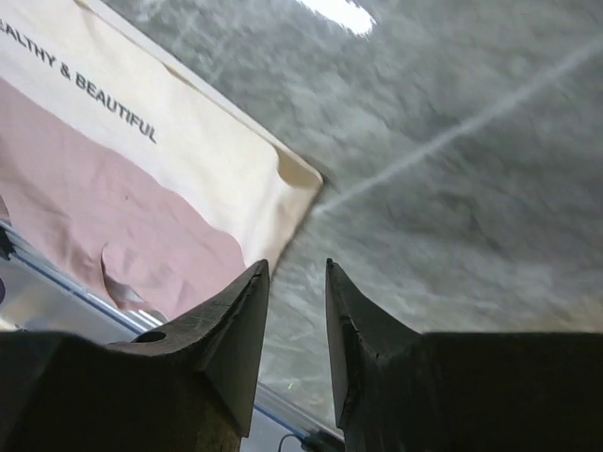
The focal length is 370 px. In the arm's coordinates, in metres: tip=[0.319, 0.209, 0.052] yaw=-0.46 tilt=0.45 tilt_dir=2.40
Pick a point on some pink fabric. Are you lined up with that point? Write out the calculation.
Pink fabric: at (87, 207)
Going straight down, the gripper lands at: (333, 210)
Offset right in the picture ≈ -0.195 m
Offset up in the picture ≈ -0.064 m
Picture right, in the arm's axes = (cos(yaw), sin(yaw)) = (cos(-0.46), sin(-0.46)) = (0.896, -0.444)
Picture up, in the arm's axes = (-sin(yaw), cos(yaw)) = (0.444, 0.896)
Move = offset right · picture right + offset up · picture up = -0.195 · (0.896, -0.444) + (-0.064) · (0.444, 0.896) = (-0.203, 0.029) m
Target = tip + move = (0.319, 0.209) + (-0.203, 0.029) = (0.116, 0.238) m
Distance to move = √((-0.203)² + 0.029²) = 0.205 m
Lined up (within 0.02 m)? 0.205 ≥ 0.02, so no
